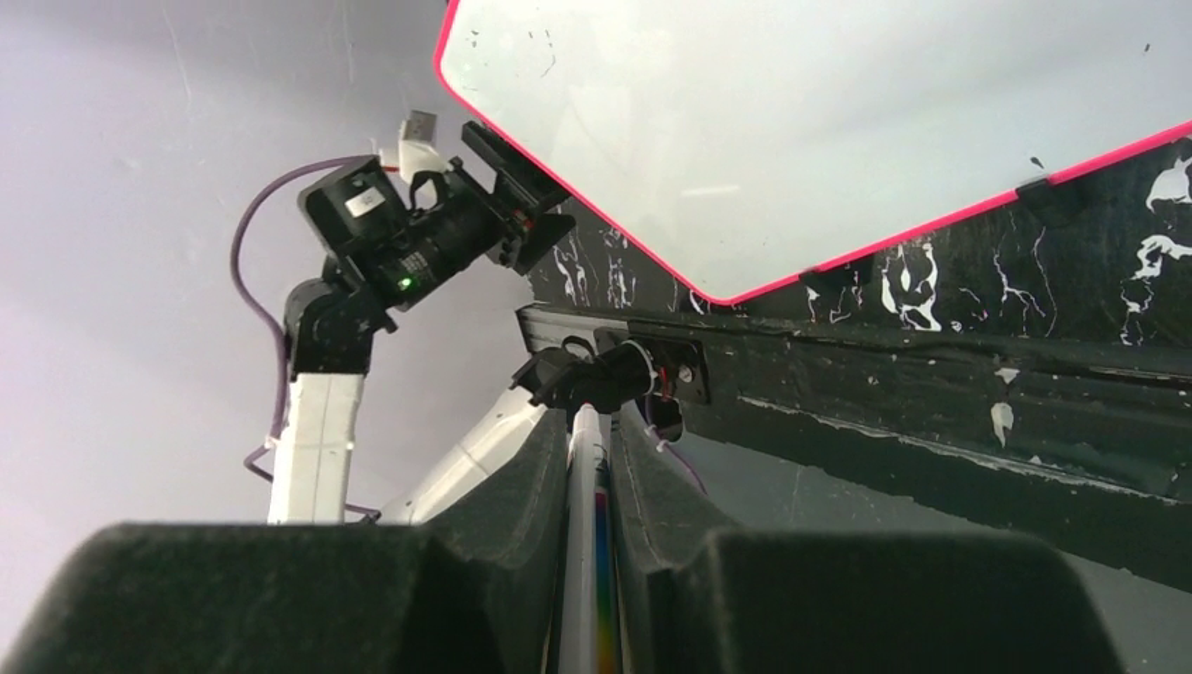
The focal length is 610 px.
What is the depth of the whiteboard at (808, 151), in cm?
36.5
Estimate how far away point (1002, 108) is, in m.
0.269
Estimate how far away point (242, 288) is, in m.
0.759
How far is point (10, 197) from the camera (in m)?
0.641
